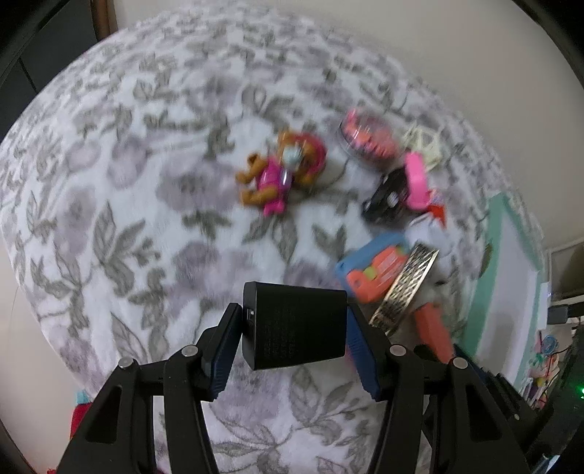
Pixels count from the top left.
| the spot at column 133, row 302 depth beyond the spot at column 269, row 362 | 0.043 meters |
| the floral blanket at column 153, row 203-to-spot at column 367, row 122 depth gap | 0.041 meters |
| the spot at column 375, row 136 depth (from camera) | 0.191 meters |
